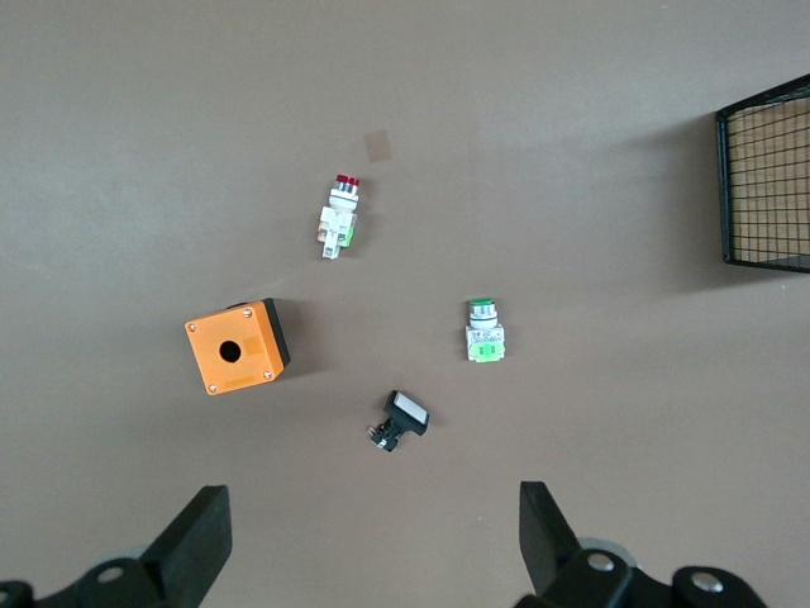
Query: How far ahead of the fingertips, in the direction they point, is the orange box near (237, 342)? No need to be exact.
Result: 12 in
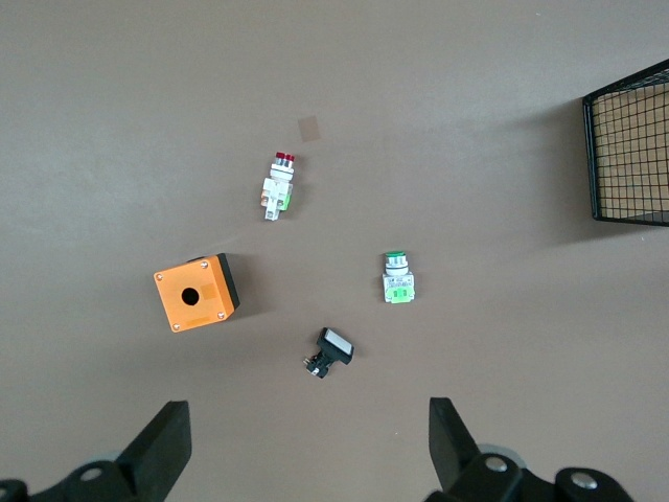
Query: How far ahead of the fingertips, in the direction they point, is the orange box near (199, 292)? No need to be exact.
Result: 12 in
